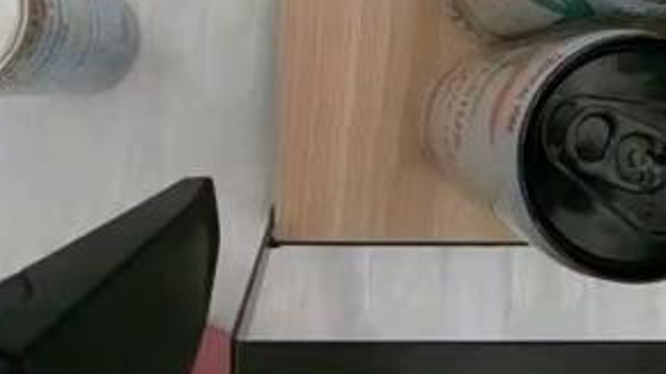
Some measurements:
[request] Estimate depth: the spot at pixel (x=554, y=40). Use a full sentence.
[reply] In camera coordinates, the spot at pixel (x=554, y=40) has a depth of 17.5 centimeters.
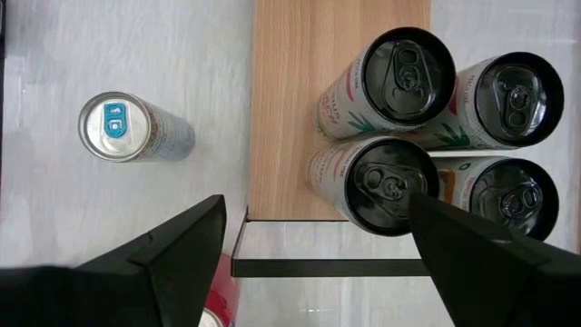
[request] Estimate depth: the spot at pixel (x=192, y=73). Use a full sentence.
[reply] In camera coordinates, the spot at pixel (x=192, y=73) has a depth of 34.5 centimeters.
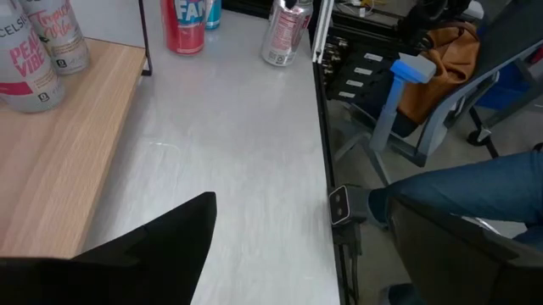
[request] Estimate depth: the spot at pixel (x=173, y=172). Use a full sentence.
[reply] In camera coordinates, the spot at pixel (x=173, y=172) has a depth of 35.1 centimeters.
